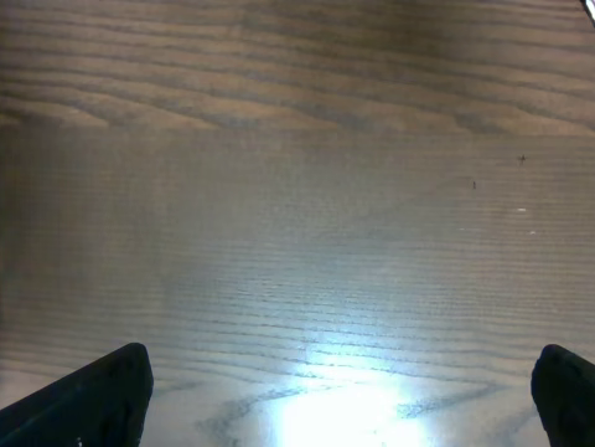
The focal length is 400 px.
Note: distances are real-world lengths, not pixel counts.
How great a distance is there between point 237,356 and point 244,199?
113mm

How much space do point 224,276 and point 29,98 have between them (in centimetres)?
18.2

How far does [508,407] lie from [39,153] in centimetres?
37.9

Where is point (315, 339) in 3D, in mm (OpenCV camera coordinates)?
(13, 83, 287)

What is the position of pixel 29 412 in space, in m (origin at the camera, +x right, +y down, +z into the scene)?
(-0.041, 0.029, 0.067)

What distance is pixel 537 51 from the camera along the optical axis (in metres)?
0.26

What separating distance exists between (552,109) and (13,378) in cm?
42.9

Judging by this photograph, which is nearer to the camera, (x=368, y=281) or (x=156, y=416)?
(x=368, y=281)

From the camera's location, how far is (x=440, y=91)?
26.6 centimetres

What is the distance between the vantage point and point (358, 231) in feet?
0.91

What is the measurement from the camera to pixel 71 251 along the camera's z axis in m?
0.30

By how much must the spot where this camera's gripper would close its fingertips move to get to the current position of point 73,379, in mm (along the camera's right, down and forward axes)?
(-50, -5, -17)

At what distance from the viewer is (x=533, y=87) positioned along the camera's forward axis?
0.26 metres

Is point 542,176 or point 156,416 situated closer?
point 542,176

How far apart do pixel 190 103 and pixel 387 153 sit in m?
0.14

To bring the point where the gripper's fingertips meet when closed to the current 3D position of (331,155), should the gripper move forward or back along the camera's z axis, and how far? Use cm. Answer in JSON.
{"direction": "forward", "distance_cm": 18.3}

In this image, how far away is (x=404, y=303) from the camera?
0.914ft

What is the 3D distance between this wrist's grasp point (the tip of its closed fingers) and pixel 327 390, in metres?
0.21

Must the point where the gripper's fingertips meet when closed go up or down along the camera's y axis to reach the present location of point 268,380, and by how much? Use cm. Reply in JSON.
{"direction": "down", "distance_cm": 7.9}

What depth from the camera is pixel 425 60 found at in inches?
10.48

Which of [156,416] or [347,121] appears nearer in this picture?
[347,121]

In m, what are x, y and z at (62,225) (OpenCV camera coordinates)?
(-0.164, 0.001, 0.301)

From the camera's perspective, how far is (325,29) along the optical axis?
27.2 cm

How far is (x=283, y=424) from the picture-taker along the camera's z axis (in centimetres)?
29.4

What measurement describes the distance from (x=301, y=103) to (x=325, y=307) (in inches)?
5.60
